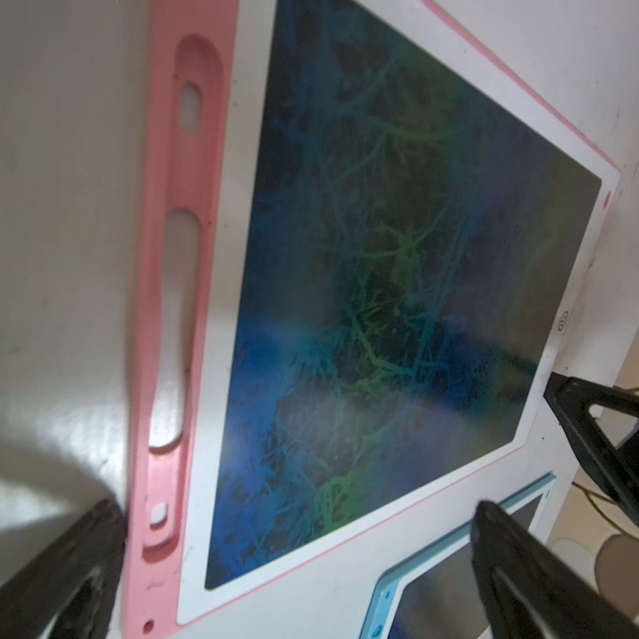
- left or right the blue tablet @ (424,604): right
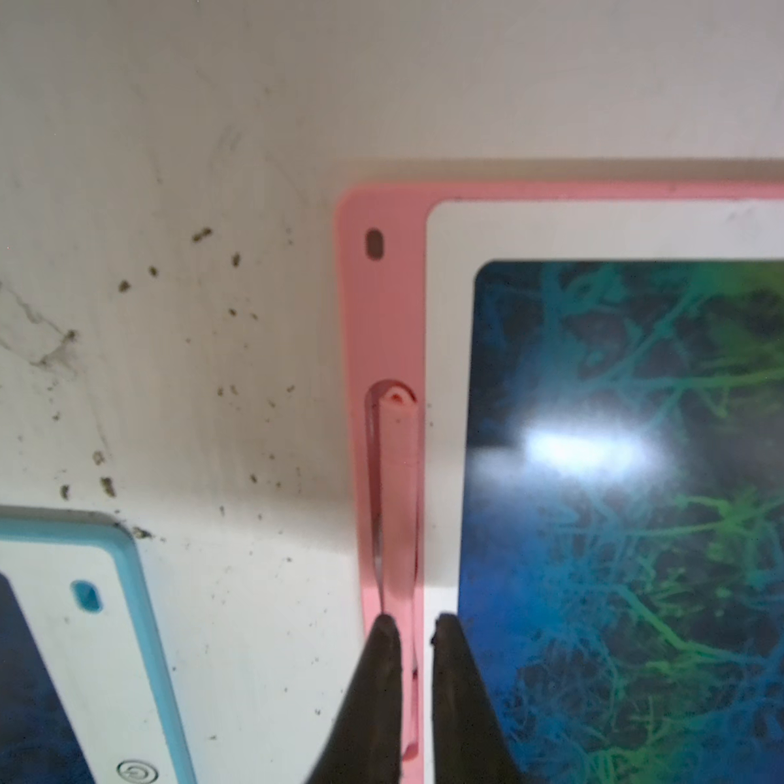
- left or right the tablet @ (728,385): right
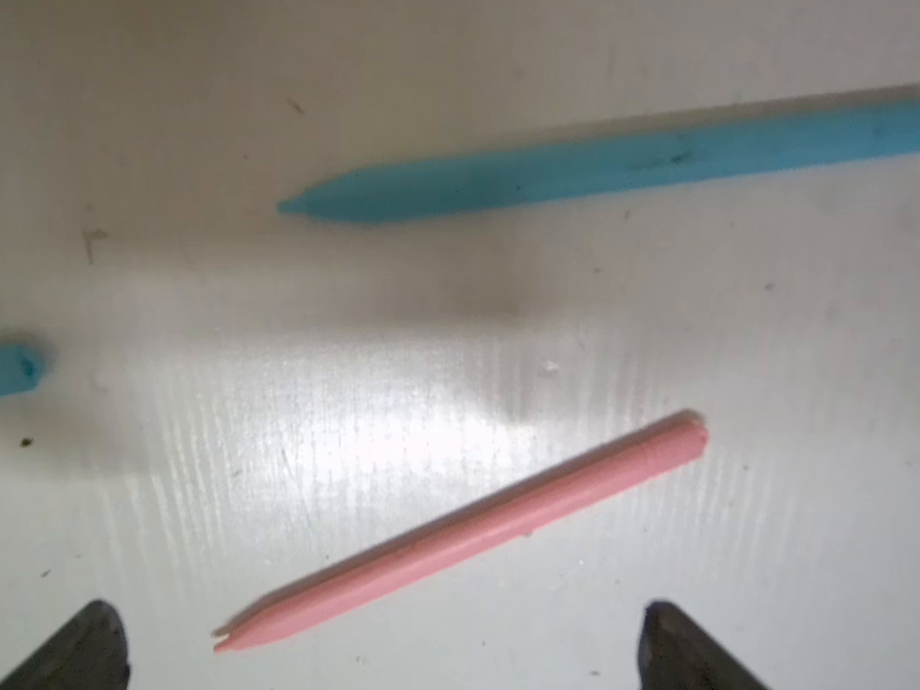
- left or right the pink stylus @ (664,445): right
